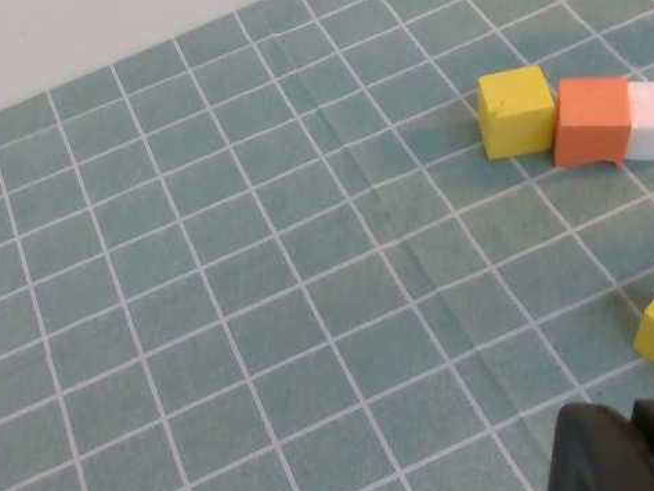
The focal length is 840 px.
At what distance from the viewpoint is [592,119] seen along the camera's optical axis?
47.8cm

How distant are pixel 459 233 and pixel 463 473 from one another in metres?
0.146

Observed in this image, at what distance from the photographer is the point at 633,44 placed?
566 millimetres

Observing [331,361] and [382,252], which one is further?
[382,252]

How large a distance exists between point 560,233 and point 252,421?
202 millimetres

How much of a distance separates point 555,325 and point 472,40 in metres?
0.236

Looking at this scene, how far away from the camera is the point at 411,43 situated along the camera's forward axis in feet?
1.975

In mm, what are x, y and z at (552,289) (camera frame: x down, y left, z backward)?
(24, -121, -460)

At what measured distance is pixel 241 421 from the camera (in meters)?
0.442

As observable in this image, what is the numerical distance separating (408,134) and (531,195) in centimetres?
9.2

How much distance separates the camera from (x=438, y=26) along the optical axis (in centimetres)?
60.8

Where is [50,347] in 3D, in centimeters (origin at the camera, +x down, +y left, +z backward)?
(6.0, 16.1, -48.8)

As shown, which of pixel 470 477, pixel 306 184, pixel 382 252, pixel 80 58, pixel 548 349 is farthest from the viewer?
pixel 80 58

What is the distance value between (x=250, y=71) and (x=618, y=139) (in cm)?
26.2

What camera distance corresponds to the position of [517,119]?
0.491 meters

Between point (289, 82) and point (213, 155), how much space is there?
0.266 feet

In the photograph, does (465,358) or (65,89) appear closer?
(465,358)

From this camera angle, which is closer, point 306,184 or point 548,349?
point 548,349

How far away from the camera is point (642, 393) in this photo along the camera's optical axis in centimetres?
41.7

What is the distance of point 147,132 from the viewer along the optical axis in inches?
23.15

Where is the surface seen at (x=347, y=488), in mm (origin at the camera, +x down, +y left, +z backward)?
(119, -10, -411)

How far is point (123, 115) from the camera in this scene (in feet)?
1.974

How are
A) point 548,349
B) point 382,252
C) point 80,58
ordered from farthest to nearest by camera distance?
point 80,58 > point 382,252 > point 548,349
